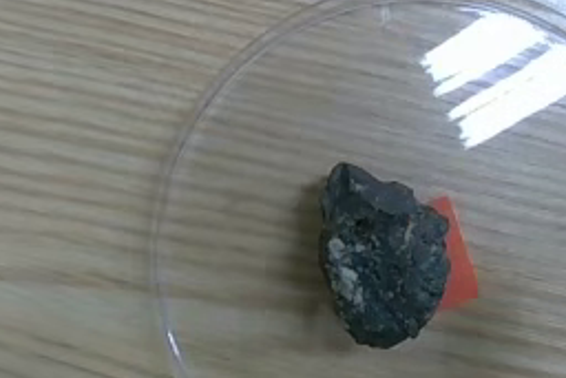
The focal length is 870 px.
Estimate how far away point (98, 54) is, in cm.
16.2
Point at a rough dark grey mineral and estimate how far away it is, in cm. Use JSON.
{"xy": [383, 244], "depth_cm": 13.8}
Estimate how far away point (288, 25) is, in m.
0.161
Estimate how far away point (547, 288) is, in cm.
15.8
